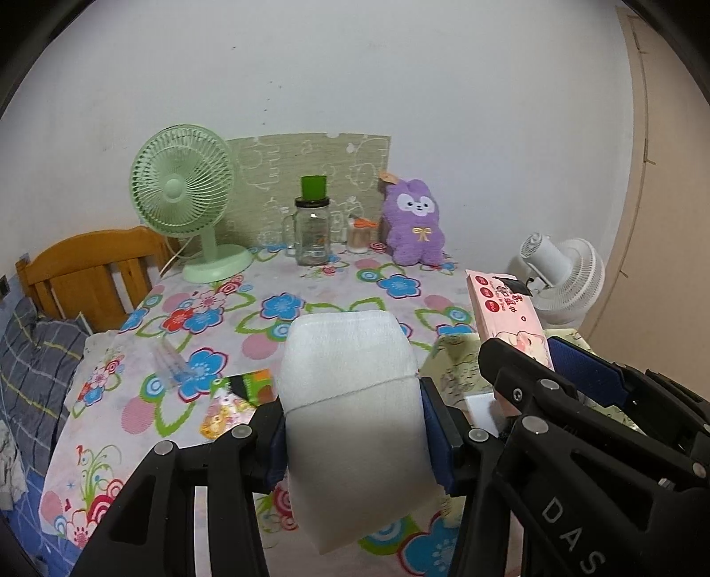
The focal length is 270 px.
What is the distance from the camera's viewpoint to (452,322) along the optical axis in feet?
1.38

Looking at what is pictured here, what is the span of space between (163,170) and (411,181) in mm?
544

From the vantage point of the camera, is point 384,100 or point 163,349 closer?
point 163,349

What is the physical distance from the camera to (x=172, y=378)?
0.27 metres

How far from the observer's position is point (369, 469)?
0.08 metres

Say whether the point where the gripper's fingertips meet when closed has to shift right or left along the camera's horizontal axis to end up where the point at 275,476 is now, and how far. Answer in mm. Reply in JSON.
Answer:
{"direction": "left", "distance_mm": 25}

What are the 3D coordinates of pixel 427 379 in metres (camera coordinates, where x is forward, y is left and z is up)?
(0.107, -0.029, -0.028)

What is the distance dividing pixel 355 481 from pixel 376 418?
0.91 inches

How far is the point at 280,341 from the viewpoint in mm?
366

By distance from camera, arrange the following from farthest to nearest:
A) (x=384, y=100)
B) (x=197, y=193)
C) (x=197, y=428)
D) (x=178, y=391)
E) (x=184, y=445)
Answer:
1. (x=384, y=100)
2. (x=197, y=193)
3. (x=178, y=391)
4. (x=197, y=428)
5. (x=184, y=445)

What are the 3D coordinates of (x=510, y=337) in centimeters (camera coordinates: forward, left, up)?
(12.0, -7.5, -1.3)

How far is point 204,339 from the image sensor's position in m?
0.36

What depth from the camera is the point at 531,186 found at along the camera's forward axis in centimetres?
65.9

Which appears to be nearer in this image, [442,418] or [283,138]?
[442,418]

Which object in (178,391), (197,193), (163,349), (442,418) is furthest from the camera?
(197,193)

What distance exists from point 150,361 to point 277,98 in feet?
1.94

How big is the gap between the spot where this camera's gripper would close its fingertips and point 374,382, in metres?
0.04

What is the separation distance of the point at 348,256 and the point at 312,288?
0.16 metres

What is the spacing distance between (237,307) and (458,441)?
431 millimetres

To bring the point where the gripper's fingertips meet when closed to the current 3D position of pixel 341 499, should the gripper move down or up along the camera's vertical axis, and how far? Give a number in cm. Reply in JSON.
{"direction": "down", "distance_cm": 2.9}

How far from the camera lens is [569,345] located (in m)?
0.11

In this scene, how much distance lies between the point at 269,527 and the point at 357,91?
761mm

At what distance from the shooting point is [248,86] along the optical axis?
43.1 cm

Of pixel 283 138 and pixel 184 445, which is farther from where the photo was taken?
pixel 283 138

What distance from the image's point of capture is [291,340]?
9.8 cm

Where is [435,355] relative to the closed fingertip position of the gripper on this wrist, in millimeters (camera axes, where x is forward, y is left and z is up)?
(98, -67, -5)

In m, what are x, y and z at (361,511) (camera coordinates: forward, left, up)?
(0.076, -0.001, -0.070)
